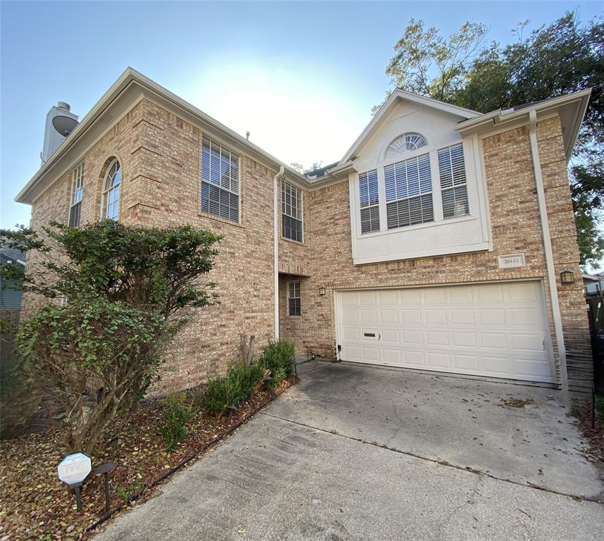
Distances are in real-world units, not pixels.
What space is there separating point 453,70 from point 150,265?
14.2m

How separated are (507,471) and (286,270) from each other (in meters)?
6.56

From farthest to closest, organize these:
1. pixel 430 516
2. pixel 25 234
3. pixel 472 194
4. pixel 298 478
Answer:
pixel 472 194, pixel 25 234, pixel 298 478, pixel 430 516

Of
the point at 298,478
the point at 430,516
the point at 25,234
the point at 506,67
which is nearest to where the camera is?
the point at 430,516

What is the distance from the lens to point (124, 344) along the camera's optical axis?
2.92 metres

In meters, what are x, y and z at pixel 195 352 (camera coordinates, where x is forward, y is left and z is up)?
(5.89, 2.28, -1.75)

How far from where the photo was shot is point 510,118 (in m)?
6.39

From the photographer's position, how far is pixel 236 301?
6891mm

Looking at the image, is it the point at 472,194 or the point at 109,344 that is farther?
the point at 472,194

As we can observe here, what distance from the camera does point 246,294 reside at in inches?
283

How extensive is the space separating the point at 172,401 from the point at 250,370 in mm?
1707

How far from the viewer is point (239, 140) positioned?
7.21 m

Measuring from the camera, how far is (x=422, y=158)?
299 inches

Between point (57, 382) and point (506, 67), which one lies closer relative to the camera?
point (57, 382)

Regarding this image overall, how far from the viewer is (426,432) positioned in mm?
4074

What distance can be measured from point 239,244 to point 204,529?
5.67 m

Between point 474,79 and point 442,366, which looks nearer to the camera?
point 442,366

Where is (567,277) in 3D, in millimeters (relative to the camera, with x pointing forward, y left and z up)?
(5742, -5528, -154)

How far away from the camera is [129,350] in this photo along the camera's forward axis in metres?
3.10

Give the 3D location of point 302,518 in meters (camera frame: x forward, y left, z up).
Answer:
(2.46, 0.00, -2.21)

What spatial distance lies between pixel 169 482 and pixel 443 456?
322 centimetres

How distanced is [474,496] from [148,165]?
702 cm

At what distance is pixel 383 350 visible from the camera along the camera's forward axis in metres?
7.97
